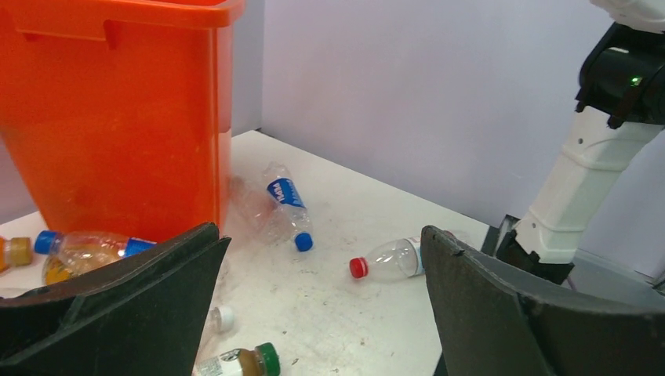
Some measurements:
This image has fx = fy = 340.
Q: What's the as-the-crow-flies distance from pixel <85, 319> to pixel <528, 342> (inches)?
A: That's roughly 3 in.
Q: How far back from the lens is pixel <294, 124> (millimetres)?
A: I'd say 996 mm.
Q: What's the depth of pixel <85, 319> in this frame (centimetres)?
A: 7 cm.
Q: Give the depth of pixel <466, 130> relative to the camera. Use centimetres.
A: Approximately 75 cm.
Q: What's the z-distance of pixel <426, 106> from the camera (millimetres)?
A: Close to 777 mm.
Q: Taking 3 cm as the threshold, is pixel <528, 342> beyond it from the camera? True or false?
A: True.
